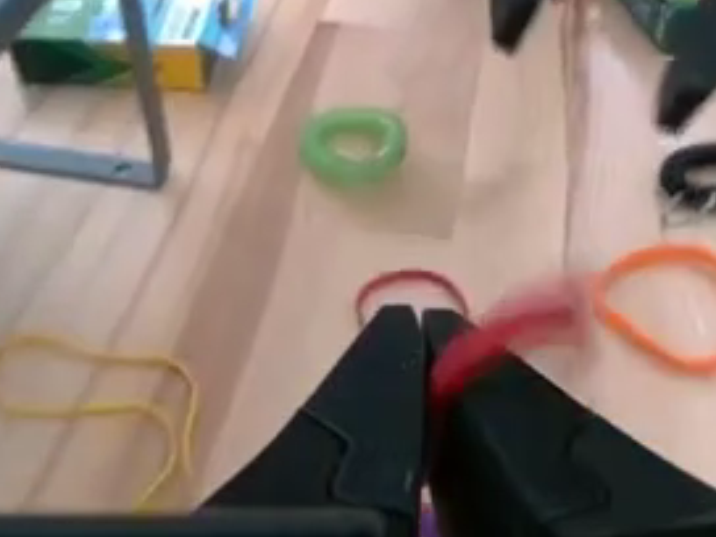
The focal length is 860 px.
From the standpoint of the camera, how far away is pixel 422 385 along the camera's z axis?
8.5cm

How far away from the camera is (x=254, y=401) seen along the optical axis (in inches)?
11.92

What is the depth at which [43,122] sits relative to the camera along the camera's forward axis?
1.320 ft

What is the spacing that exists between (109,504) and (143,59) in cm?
16.6

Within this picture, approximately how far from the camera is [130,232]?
35.6 centimetres

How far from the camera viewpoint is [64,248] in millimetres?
349

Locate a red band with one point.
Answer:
(496, 338)

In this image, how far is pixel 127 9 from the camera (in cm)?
30.9

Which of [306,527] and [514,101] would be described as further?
[514,101]

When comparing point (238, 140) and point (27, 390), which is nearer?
point (27, 390)

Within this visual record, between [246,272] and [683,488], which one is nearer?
[683,488]

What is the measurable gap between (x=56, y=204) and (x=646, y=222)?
0.831 feet

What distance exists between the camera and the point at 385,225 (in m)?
0.360

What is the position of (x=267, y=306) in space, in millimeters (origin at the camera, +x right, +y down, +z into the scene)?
(-35, 14, 331)

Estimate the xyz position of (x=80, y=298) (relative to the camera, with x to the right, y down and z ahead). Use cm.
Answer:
(-10.8, 1.1, 33.2)

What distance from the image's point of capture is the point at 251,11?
436mm

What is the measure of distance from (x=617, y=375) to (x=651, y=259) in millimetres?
61

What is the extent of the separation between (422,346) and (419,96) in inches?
13.41
